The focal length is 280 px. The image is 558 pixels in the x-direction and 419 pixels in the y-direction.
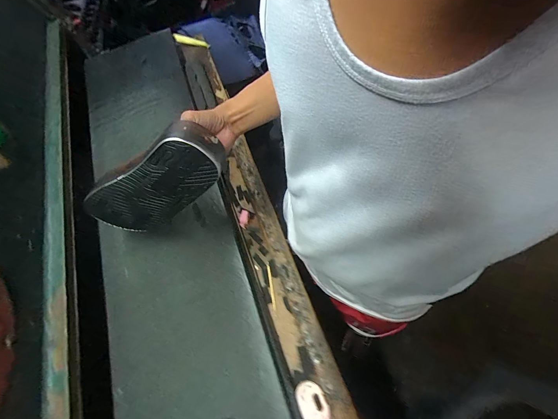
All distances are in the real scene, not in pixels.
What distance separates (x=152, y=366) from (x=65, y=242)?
0.802 ft

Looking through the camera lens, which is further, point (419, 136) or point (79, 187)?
point (79, 187)

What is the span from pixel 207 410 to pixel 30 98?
2.241ft

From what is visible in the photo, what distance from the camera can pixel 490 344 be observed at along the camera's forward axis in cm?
37.9

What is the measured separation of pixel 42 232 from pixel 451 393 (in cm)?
64.7

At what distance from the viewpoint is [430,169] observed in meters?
0.189

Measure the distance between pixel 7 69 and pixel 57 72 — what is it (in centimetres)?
16.3

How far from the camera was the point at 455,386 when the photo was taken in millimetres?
382

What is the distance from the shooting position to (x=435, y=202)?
7.97 inches

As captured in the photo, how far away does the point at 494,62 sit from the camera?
13.8cm

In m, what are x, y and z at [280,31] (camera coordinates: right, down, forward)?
(0.001, -0.145, 0.232)

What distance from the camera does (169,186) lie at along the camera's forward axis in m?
0.382

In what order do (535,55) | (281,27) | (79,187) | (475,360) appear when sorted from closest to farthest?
(535,55) < (281,27) < (475,360) < (79,187)

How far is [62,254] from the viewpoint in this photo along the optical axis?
431 millimetres

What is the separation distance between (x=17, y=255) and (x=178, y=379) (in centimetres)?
29.1

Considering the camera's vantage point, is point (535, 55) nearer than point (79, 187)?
Yes

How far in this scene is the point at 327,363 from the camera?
0.429 metres

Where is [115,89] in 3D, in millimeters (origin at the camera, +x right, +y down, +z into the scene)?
(-431, -316, 738)

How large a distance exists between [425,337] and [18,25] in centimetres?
161.2

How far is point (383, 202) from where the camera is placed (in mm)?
240

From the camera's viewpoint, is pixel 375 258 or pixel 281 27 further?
pixel 375 258

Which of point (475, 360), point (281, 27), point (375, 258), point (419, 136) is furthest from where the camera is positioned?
point (475, 360)

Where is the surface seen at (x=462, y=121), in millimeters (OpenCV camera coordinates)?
(103, -49, 158)
